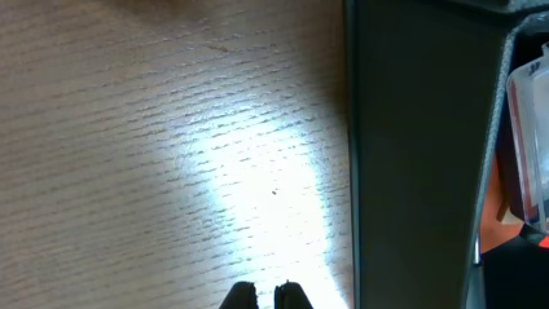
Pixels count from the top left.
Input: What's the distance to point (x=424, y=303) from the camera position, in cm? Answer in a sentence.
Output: Relative to the camera, point (x=424, y=303) sits at a depth of 13.4 cm.
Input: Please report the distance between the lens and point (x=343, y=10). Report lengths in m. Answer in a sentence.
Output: The camera is separated from point (x=343, y=10) by 0.151 m.
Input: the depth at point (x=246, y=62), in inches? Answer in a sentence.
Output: Seen from the camera, point (x=246, y=62) lies at a depth of 6.0 in.
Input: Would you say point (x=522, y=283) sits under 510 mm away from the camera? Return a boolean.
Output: true
